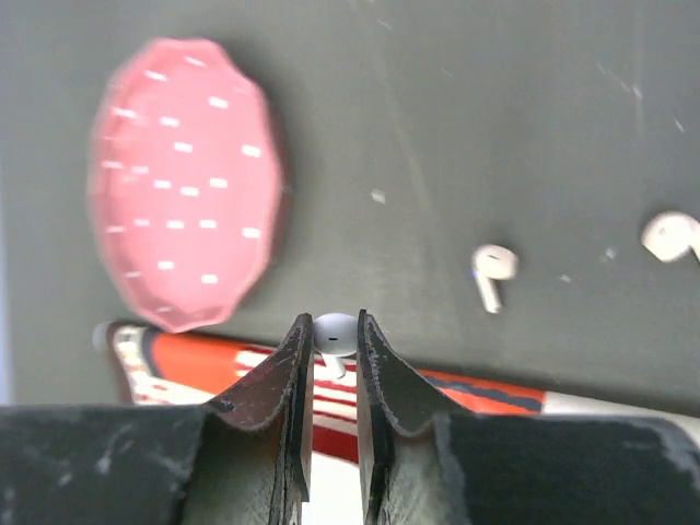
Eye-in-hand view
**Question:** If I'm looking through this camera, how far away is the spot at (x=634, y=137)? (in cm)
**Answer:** Somewhere near 17 cm.

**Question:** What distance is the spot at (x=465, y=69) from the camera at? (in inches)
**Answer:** I'd estimate 8 in.

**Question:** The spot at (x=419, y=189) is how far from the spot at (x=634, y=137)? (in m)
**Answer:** The distance is about 0.09 m.

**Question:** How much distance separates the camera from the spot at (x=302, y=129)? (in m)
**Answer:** Depth: 0.26 m.

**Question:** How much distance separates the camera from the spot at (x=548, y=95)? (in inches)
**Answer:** I'd say 7 in.

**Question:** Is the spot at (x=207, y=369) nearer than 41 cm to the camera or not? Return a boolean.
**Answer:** true

